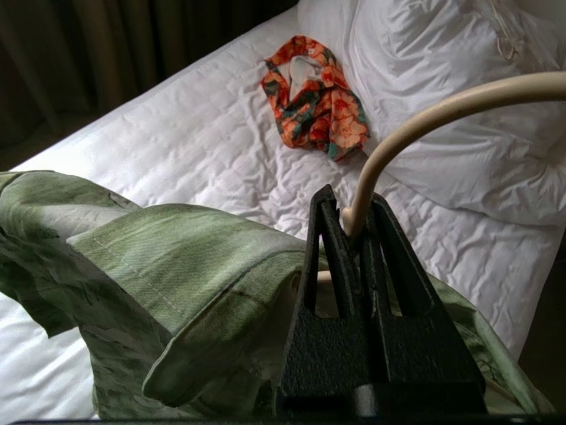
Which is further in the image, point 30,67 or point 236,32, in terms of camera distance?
point 236,32

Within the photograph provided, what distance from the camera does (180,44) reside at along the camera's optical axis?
1803 mm

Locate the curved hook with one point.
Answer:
(474,97)

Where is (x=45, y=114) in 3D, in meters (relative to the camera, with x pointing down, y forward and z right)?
(-0.453, 1.872, -1.094)

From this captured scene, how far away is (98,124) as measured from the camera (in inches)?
39.62

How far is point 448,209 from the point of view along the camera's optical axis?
1015 millimetres

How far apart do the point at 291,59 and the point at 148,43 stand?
889mm

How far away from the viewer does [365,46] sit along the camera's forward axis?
3.370ft

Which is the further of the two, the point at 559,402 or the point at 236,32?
the point at 236,32

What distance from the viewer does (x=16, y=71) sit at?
1707mm

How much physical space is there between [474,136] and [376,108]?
26.2 centimetres

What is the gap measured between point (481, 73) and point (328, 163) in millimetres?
443

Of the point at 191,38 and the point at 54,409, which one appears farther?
the point at 191,38

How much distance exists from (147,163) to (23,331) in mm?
431

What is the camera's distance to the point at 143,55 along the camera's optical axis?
1.757 meters

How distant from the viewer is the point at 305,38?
1.167 metres

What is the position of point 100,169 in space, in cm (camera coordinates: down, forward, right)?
(-10.1, 94.0, -42.7)

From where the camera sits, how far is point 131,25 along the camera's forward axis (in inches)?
65.16
